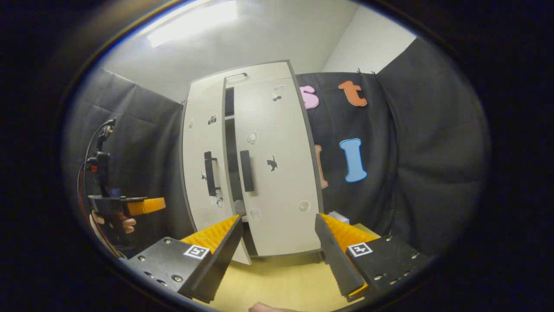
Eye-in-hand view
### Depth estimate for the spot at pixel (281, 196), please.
From where the picture was taken, the spot at pixel (281, 196) is about 46.5 cm away.

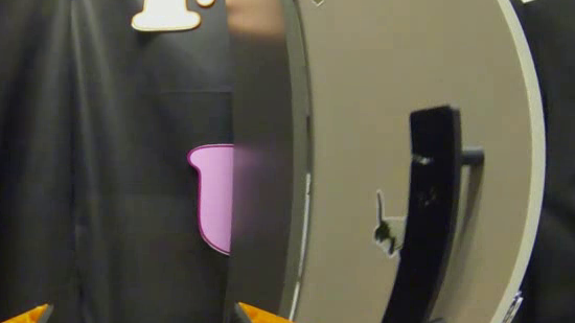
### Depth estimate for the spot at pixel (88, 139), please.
From where the picture was taken, the spot at pixel (88, 139) is about 68.5 cm away.

